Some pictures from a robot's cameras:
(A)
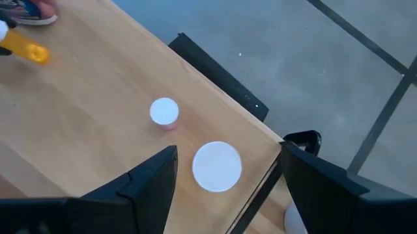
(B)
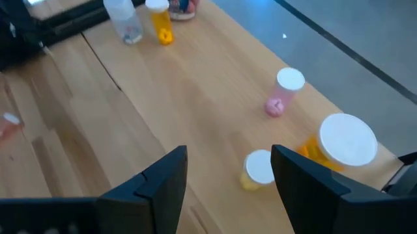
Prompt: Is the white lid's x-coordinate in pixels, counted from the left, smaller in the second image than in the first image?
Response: no

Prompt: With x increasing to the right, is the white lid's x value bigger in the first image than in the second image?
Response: no

